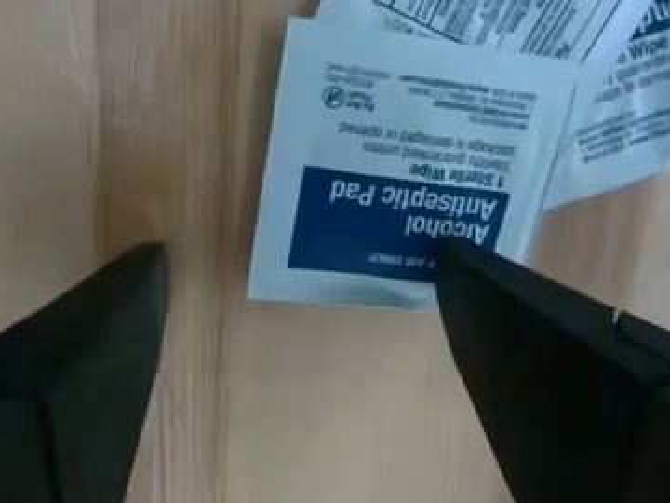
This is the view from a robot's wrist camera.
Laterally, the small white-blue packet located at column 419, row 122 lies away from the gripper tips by 0.6 in right.
